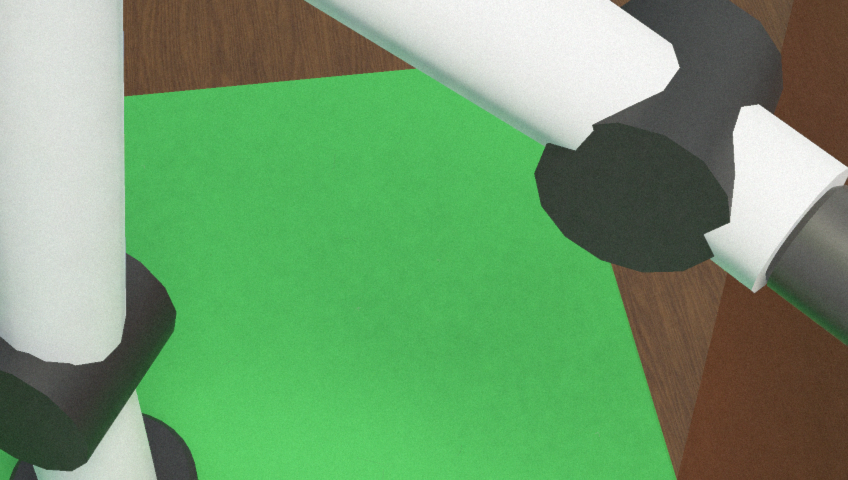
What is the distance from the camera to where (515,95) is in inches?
21.79

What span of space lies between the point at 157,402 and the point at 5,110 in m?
0.379

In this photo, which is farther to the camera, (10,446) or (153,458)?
(153,458)

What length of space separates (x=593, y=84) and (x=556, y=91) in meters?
0.015

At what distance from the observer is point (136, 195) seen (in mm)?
1022

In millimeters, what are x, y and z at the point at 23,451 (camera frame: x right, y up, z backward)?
(-197, -104, -734)

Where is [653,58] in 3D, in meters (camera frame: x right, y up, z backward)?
(0.088, 0.070, -0.572)

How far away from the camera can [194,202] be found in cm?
101.8

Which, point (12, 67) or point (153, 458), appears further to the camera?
point (153, 458)

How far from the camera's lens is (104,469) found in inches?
30.32

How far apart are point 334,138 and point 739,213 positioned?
1.725 ft

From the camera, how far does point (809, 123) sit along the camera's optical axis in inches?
44.30

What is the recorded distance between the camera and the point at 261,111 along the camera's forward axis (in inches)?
42.45

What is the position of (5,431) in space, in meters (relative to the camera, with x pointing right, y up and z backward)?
(-0.204, -0.093, -0.726)

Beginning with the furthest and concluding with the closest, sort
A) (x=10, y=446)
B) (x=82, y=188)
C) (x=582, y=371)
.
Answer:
(x=582, y=371) > (x=10, y=446) > (x=82, y=188)

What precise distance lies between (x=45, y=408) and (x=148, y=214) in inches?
13.13

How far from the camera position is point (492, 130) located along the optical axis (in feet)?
3.499

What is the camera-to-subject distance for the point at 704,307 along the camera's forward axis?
1.991m

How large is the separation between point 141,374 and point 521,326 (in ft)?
0.949

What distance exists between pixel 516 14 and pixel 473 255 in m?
0.464

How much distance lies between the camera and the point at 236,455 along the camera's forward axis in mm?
883

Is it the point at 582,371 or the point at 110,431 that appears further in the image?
the point at 582,371

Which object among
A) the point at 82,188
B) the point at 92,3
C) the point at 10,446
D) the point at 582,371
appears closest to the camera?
the point at 92,3
